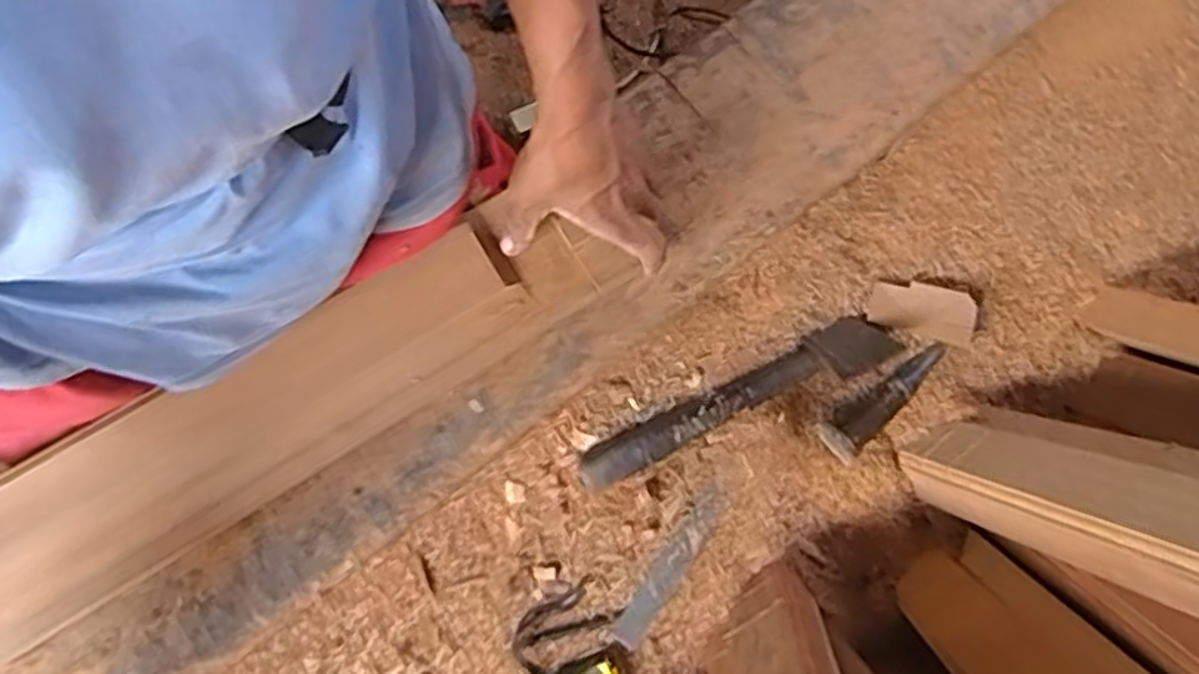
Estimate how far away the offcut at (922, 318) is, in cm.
88.1
